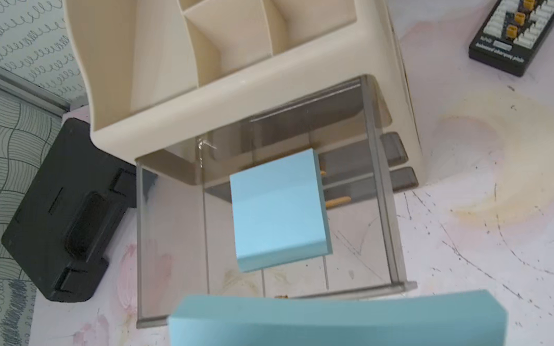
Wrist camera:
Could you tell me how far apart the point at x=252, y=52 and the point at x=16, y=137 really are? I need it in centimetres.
69.1 centimetres

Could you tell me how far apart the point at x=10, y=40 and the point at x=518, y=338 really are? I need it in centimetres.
83.9 centimetres

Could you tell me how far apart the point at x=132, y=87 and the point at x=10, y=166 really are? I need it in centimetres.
57.6 centimetres

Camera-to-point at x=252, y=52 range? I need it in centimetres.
25.0 centimetres

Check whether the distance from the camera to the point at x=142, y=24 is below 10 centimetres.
no

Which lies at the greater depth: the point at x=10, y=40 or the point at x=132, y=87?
the point at x=10, y=40

